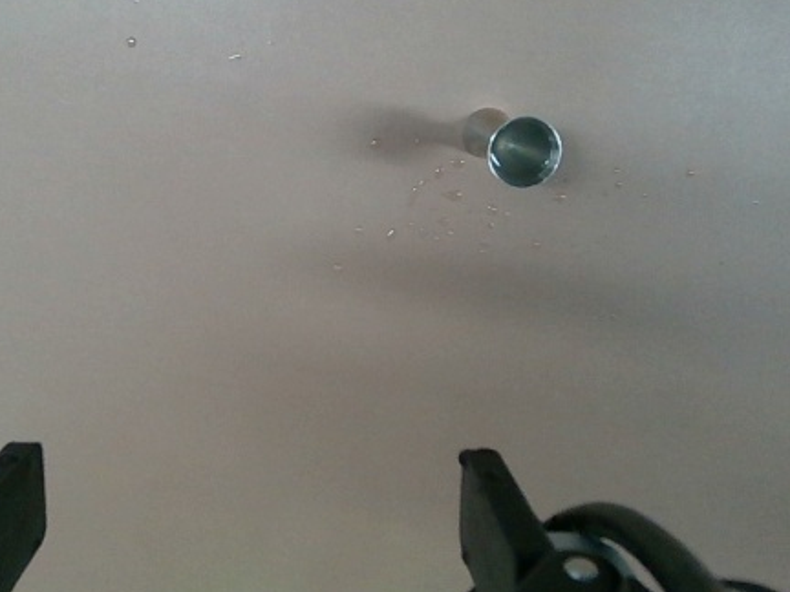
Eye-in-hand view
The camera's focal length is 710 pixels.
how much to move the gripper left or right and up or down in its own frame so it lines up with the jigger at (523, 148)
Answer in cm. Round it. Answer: right by 16 cm / up by 8 cm
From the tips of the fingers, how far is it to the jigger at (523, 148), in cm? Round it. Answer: 37 cm
